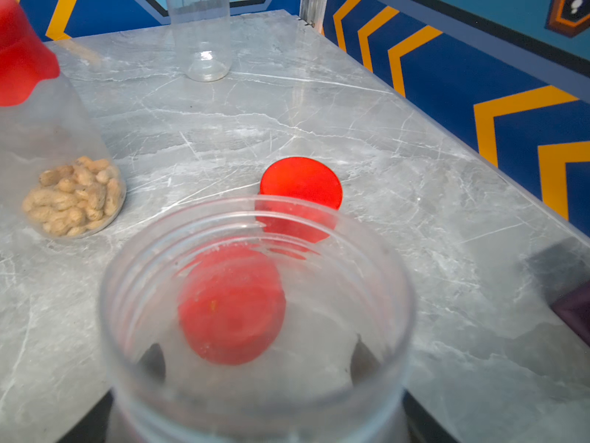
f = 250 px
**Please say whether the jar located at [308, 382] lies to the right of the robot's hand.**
yes

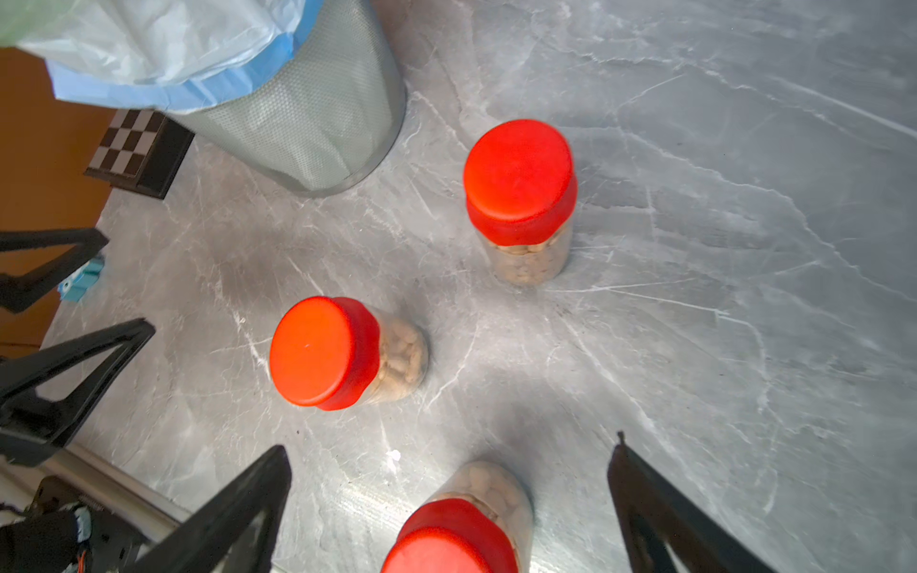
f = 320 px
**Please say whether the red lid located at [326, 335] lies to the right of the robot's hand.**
no

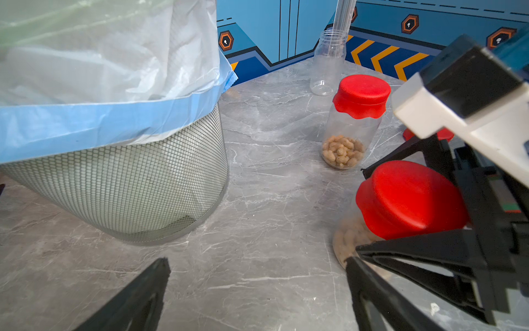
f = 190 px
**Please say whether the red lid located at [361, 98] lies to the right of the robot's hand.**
yes

